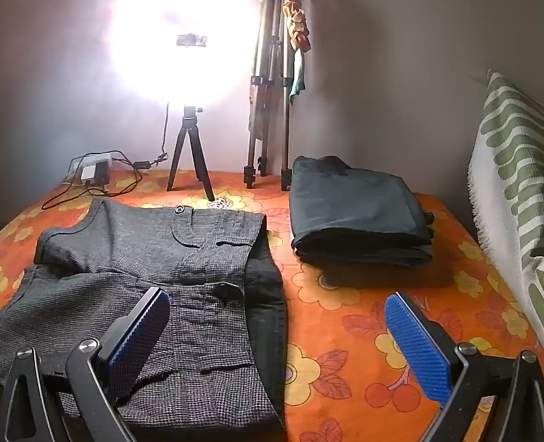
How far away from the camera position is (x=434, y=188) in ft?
2.155

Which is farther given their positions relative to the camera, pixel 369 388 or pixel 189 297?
pixel 189 297

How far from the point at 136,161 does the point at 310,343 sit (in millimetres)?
680

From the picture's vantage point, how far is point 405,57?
492 mm

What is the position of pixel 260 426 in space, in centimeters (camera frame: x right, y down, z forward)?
(-1.1, 17.9, 17.6)

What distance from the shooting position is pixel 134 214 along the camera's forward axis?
1.504ft

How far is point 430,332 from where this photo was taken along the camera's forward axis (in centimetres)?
7.2

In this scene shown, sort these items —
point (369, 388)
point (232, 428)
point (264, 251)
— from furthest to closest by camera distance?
point (264, 251) > point (369, 388) > point (232, 428)

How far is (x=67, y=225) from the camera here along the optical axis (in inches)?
17.65

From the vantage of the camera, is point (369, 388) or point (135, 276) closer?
point (369, 388)

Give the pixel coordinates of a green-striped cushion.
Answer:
[540,213]

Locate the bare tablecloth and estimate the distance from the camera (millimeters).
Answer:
(358, 331), 299 millimeters

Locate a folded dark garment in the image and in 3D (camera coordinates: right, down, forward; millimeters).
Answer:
[358, 220], at (133, 0, 386)

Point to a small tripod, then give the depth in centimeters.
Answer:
(197, 152), 52.3 centimeters

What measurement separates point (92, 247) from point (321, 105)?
573 millimetres

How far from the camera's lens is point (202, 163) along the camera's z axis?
532 mm

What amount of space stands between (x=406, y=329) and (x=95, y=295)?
33.4cm

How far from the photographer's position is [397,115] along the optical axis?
1.881 ft

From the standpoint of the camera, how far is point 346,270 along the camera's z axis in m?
0.396

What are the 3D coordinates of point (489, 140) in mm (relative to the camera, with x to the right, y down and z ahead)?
(536, -196, 454)

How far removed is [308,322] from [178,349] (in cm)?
16.0

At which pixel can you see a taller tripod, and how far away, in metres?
[269, 90], 0.529 metres
